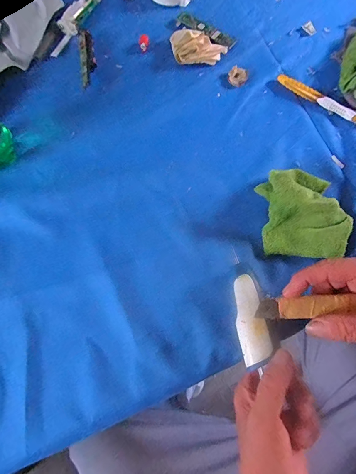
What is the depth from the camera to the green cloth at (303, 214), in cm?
32.8
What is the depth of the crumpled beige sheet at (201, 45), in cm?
41.9
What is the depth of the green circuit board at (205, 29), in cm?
43.9
